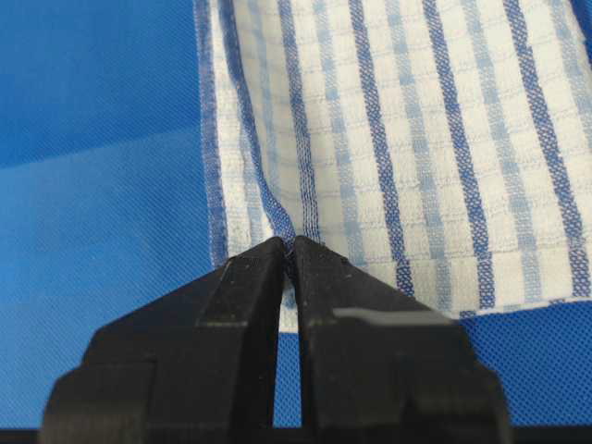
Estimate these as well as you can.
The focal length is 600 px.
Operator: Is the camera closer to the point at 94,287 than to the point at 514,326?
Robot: nope
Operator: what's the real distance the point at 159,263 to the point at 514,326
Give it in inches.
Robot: 4.9
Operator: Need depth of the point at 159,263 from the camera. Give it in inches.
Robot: 8.7
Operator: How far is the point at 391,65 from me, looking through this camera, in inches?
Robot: 8.3
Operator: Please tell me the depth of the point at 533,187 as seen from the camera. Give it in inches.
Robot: 7.5
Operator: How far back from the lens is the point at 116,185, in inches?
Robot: 9.2
